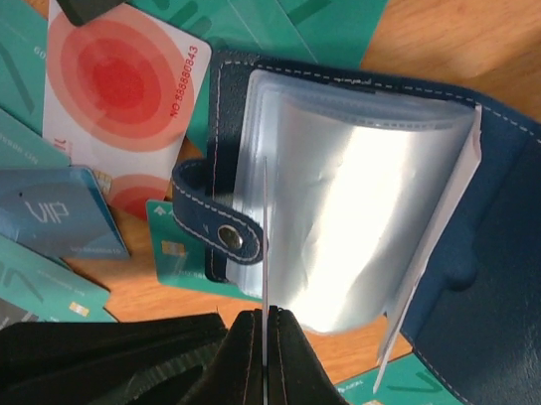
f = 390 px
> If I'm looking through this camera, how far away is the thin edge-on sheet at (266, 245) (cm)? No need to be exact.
11 cm
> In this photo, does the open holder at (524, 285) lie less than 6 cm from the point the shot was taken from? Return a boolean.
false
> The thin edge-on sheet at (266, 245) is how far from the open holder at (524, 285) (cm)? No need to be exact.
7 cm
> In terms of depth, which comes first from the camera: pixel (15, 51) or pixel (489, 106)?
pixel (489, 106)
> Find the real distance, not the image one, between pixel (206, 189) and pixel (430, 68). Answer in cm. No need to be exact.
8 cm
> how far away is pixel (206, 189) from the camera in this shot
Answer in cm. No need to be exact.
14 cm
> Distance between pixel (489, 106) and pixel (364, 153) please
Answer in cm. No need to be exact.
4 cm
